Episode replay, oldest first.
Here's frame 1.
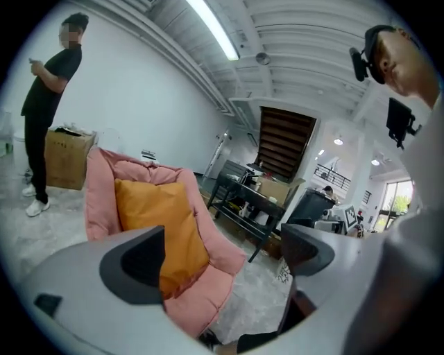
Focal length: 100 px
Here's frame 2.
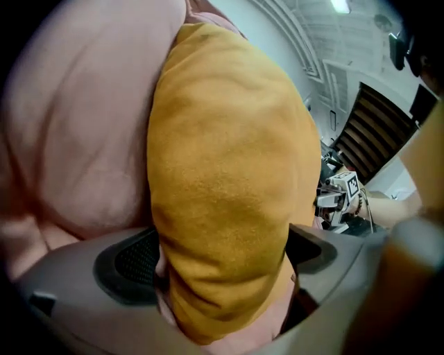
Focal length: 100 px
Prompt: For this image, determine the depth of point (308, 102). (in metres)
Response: 2.17 metres

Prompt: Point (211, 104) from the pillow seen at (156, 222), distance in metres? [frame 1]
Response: 3.26 metres

